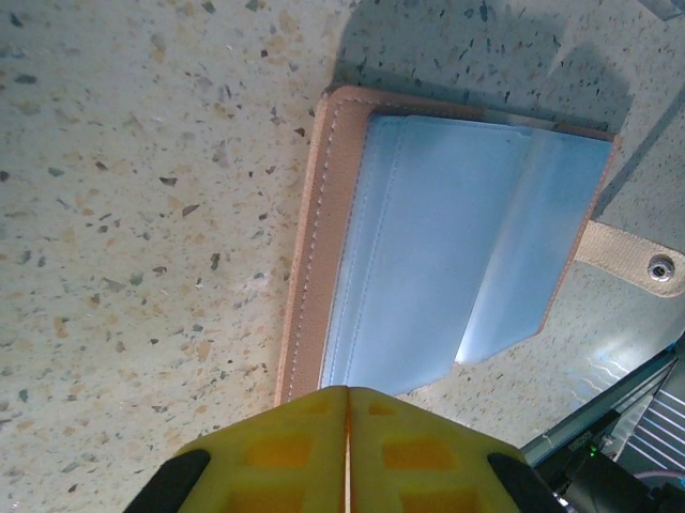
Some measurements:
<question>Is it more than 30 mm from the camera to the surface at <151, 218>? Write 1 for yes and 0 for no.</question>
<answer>1</answer>
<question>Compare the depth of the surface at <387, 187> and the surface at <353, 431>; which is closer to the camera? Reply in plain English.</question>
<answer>The surface at <353, 431>, it seems.</answer>
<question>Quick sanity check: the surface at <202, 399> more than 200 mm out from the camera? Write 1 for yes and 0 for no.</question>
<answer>0</answer>
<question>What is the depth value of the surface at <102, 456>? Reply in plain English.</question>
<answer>About 101 mm.</answer>
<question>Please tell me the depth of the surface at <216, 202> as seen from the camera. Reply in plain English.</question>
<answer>The camera is 91 mm from the surface at <216, 202>.</answer>
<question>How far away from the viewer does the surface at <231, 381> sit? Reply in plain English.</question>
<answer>115 mm or so.</answer>
